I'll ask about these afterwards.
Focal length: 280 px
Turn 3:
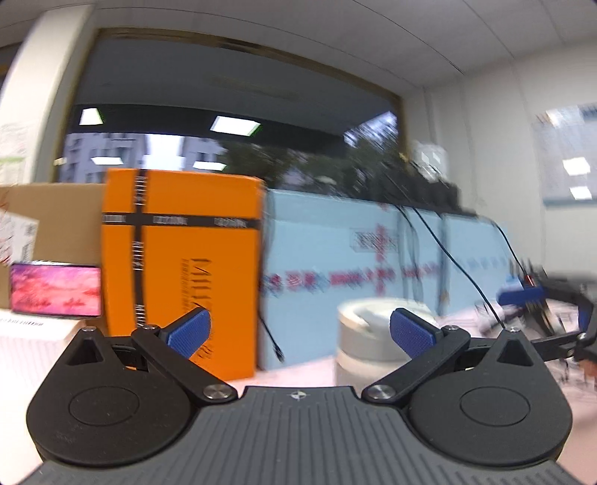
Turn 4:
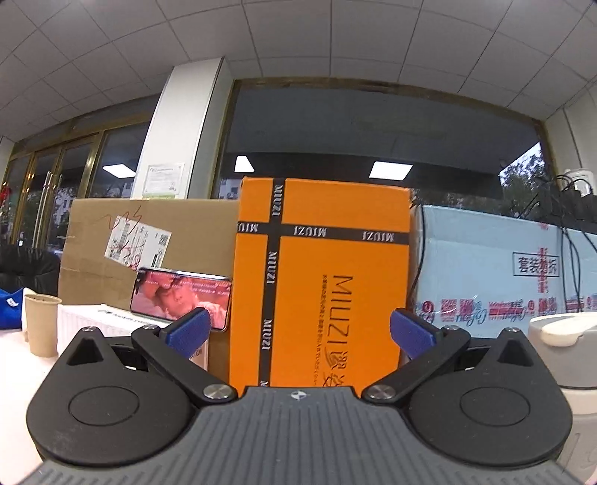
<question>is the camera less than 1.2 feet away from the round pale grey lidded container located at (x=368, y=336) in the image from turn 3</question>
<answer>Yes</answer>
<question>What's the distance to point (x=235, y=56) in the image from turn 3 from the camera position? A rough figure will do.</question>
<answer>7 feet</answer>
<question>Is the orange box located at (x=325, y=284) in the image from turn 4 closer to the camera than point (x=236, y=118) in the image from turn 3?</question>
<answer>Yes</answer>
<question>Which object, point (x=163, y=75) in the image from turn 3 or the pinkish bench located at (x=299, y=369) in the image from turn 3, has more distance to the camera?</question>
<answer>Point (x=163, y=75) in the image from turn 3</answer>
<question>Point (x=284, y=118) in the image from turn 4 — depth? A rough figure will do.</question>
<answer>10 feet</answer>
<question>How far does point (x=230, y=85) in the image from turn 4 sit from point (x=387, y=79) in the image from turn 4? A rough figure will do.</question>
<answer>5 feet</answer>
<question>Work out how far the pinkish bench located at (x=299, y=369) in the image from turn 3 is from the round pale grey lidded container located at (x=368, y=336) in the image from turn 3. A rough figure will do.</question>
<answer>1 foot</answer>
